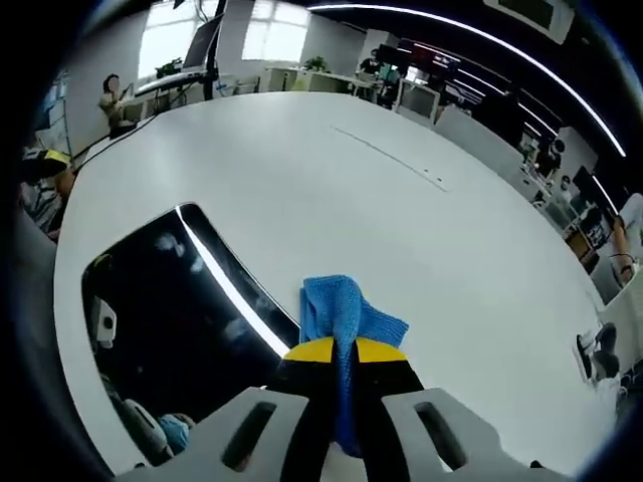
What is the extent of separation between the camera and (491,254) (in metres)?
0.246

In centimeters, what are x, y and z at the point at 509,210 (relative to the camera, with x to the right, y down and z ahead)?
(47.0, -8.9, 41.7)

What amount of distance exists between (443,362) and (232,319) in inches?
6.25

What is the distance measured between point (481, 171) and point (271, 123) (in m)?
0.681

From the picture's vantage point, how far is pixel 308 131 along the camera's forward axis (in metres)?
0.383

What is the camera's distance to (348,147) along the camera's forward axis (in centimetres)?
36.1

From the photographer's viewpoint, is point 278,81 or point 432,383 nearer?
point 432,383

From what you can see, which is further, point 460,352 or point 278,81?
point 278,81

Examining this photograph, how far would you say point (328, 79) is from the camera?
311.5 cm

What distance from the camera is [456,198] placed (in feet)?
1.102

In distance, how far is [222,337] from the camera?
10.9cm

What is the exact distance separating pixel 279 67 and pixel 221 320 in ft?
16.085

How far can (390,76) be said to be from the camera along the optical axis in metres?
2.799

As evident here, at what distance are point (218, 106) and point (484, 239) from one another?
709 mm

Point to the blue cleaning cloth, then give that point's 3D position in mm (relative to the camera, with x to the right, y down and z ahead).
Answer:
(346, 319), at (7, 41, 108)

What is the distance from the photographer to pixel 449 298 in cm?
17.6

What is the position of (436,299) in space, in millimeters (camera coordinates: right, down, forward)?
(94, 51, 173)

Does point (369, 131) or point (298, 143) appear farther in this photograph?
point (369, 131)
